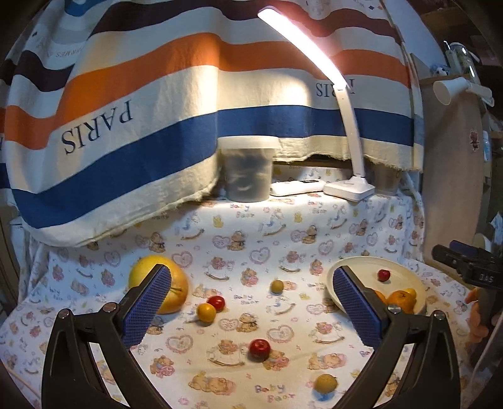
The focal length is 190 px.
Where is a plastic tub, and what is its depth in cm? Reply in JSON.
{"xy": [248, 156], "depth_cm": 29.4}
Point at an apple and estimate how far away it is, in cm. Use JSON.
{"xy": [259, 348], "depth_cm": 17.8}
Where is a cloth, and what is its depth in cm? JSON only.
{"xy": [124, 94], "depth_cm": 19.8}
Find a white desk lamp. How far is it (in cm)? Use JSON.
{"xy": [355, 189], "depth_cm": 33.9}
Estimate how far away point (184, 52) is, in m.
0.198
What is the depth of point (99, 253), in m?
0.262
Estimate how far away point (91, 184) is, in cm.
20.4
